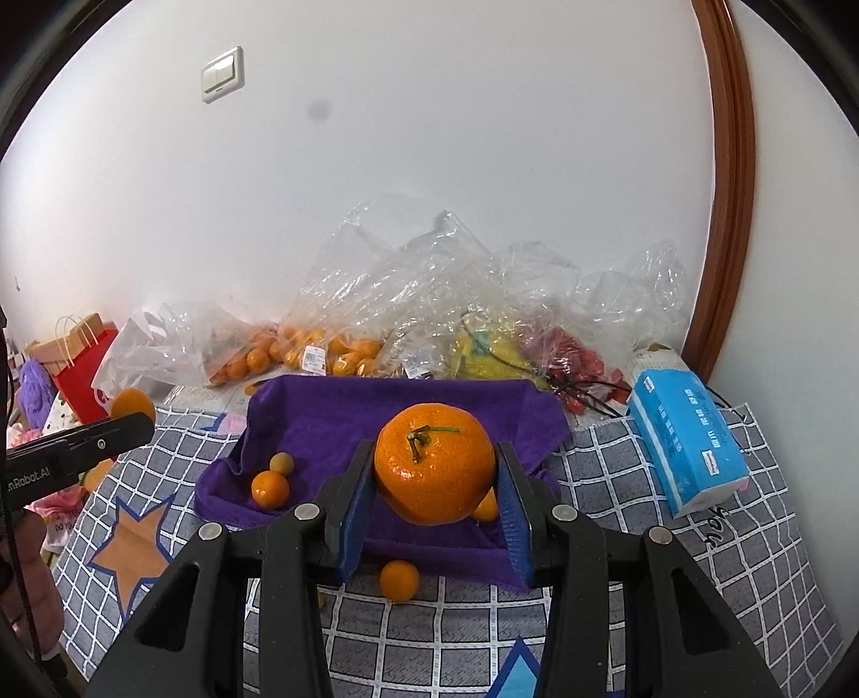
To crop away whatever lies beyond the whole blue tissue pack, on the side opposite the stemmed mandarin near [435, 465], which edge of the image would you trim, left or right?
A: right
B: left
A
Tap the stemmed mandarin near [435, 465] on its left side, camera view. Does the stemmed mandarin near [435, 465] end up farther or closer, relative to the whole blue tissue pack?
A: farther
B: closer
B
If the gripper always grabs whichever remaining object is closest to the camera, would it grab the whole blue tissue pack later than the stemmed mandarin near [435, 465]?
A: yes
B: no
A
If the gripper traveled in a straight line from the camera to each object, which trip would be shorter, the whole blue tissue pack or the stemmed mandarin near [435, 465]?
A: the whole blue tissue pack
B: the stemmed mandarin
B
